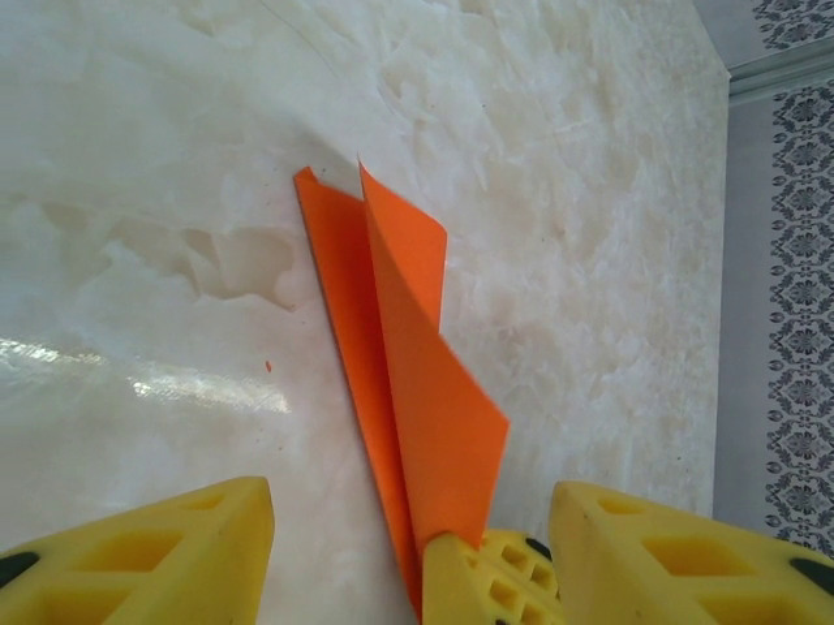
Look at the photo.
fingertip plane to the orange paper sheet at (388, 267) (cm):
10.4
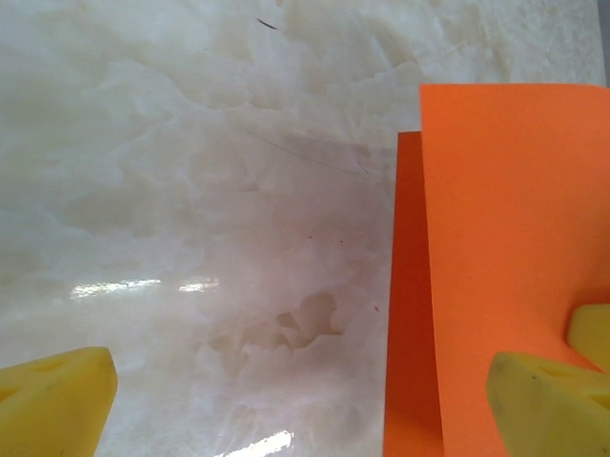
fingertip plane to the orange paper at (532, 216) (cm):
5.6
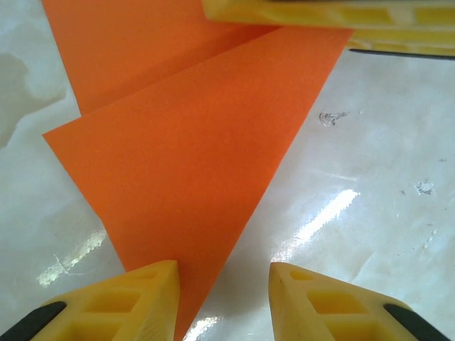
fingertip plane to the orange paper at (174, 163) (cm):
2.5
